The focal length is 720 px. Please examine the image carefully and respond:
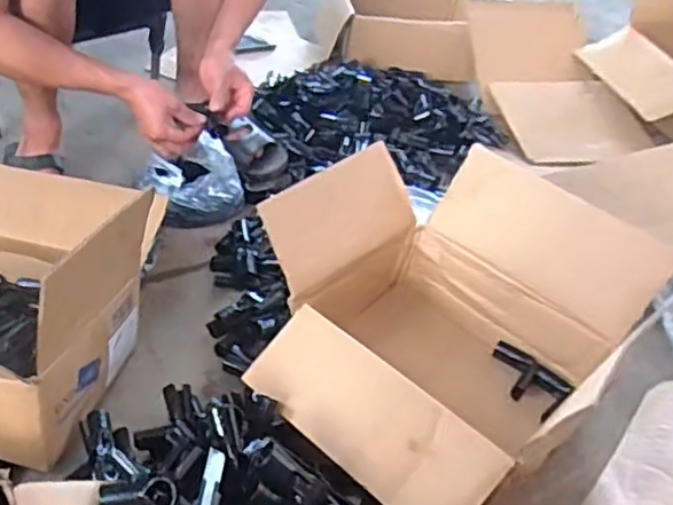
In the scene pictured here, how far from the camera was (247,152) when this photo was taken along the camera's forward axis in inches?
57.78

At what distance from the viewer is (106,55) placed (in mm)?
1664

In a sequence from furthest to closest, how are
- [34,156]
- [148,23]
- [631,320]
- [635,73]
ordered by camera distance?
[635,73] > [148,23] > [34,156] > [631,320]

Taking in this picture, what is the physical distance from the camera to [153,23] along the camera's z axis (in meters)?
1.501

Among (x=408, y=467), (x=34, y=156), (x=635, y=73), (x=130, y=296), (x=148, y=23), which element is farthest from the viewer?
(x=635, y=73)

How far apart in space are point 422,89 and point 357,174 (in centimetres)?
67.1

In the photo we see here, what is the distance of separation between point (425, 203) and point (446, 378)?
0.953 ft

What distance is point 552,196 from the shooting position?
3.621ft

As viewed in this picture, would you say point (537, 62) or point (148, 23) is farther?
point (537, 62)

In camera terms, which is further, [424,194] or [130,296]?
[424,194]

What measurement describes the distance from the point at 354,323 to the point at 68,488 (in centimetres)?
56.9

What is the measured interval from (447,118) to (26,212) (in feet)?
3.124

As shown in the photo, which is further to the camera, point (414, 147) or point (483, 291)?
point (414, 147)

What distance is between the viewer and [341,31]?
5.996 feet

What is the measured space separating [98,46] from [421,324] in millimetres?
1045

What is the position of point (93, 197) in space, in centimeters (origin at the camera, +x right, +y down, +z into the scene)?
(-36.8, -8.4, 104.1)

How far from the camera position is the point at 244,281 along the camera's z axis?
116.6 centimetres

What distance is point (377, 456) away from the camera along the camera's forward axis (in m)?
0.841

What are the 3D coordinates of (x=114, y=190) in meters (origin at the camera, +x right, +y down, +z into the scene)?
(-0.336, -0.094, 1.045)

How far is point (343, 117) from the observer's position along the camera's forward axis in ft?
5.170

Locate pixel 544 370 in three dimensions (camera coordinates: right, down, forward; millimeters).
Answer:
(291, 173, 1106)

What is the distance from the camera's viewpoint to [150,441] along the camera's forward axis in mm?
872

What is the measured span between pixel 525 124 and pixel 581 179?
1.162ft
